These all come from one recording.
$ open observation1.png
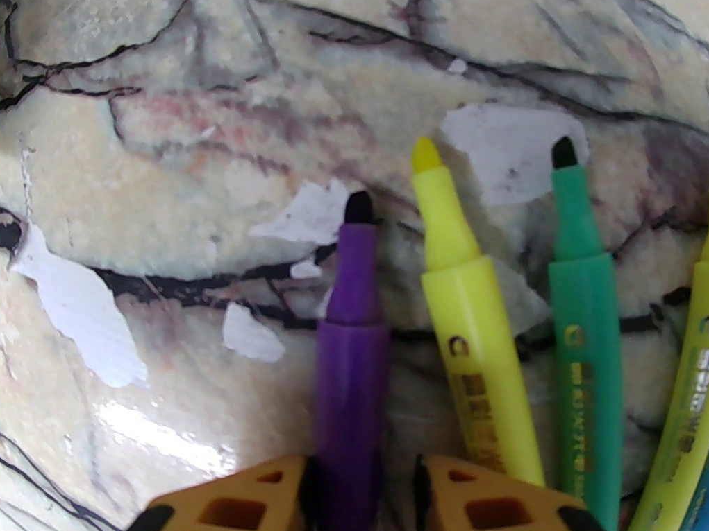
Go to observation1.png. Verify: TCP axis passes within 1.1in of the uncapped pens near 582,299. no
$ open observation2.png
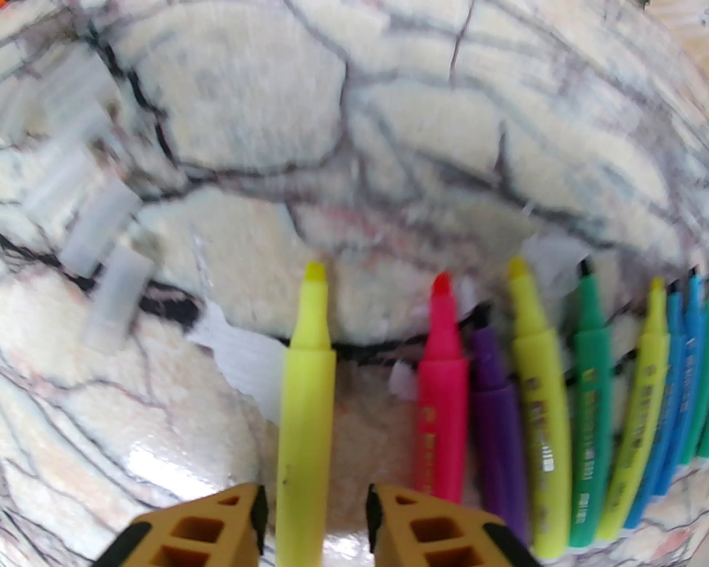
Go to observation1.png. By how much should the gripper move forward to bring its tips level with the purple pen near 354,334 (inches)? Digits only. 0.3
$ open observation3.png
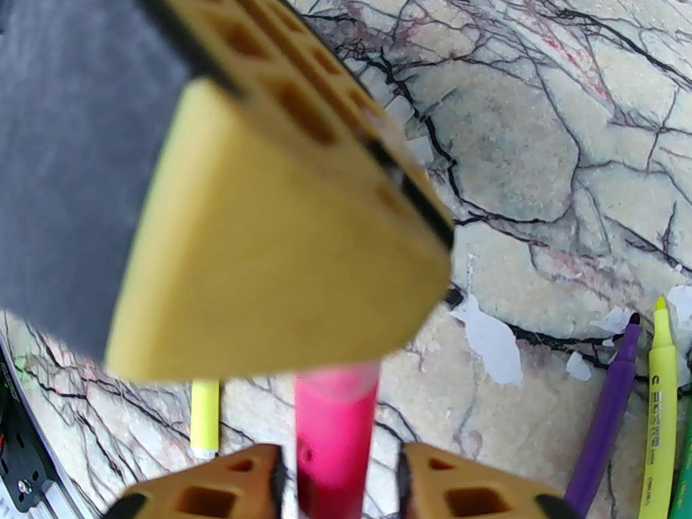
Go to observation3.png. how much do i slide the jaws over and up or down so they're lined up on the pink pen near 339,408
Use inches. 0.1 left, then 0.6 up
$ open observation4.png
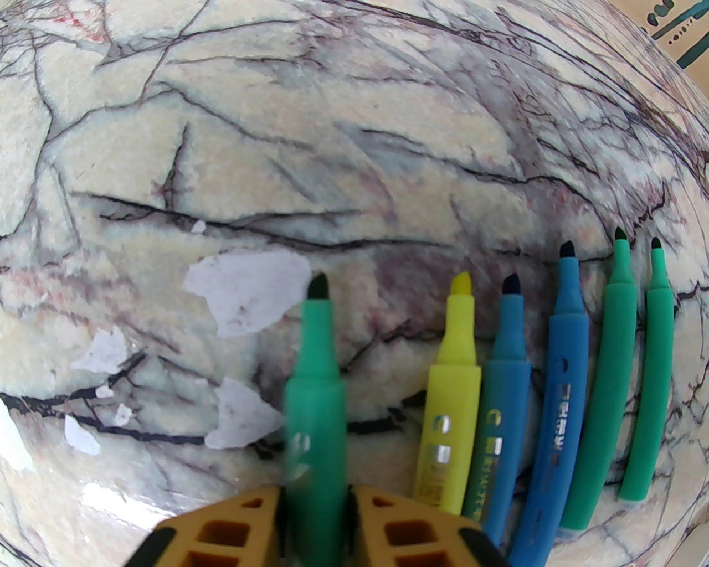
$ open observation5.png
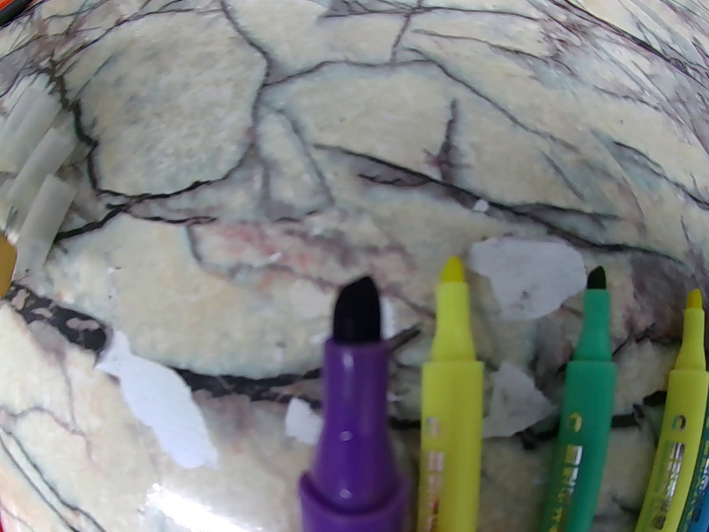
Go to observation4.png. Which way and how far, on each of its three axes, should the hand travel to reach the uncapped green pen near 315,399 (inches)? 0.1 left, then 0.9 up, then 0.2 forward
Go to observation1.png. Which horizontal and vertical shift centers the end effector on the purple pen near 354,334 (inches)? 0.2 left, then 1.0 up
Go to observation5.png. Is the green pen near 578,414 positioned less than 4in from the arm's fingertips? yes
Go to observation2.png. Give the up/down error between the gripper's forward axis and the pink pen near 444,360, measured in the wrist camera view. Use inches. 0.8 up
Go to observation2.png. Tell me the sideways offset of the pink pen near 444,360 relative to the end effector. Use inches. 1.3 right
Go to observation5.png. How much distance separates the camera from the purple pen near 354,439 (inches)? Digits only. 2.4
